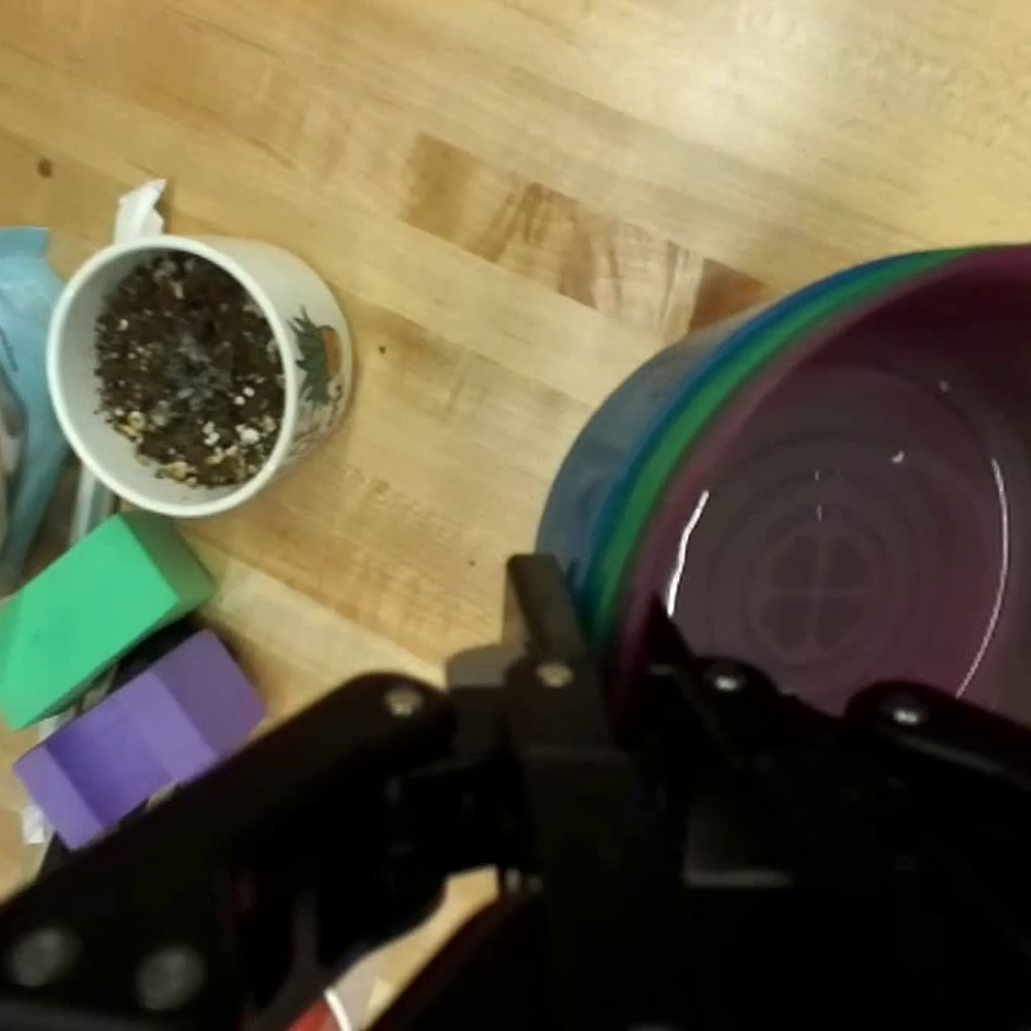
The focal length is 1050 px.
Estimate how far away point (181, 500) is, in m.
0.318
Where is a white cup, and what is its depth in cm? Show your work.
Location: (293, 296)
Endpoints: (49, 375), (351, 375)
Size in pixels = 351 − 49 = 302 px
Physical size ≈ 9.0 cm
Distance = focal length × physical size / size in pixels = 1050 × 9.0 / 302 = 31.3 cm
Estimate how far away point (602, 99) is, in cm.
29.3
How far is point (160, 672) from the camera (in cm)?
33.8
